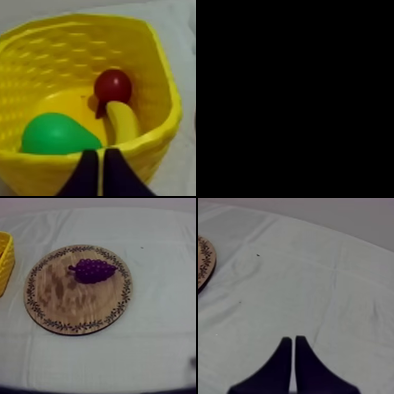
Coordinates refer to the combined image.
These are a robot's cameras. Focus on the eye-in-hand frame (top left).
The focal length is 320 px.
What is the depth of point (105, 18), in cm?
38.8
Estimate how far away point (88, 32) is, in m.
0.404
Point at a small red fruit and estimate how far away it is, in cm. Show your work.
Position in the image: (113, 85)
Edge pixels: (95, 94), (132, 91)
Span in the image = sqrt((132 - 95)^2 + (94 - 91)^2) = 37 px
Physical span: about 4.6 cm
Distance from the camera = focal length * physical span / span in the image = 320 * 4.6 / 37 = 39.8 cm
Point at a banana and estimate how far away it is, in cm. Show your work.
Position in the image: (123, 122)
Edge pixels: (111, 123), (135, 117)
Span in the image = sqrt((135 - 111)^2 + (123 - 117)^2) = 25 px
Physical span: about 2.8 cm
Distance from the camera = focal length * physical span / span in the image = 320 * 2.8 / 25 = 35.8 cm
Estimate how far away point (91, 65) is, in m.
0.427
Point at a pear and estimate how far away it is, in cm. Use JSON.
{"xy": [54, 134], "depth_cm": 30.5}
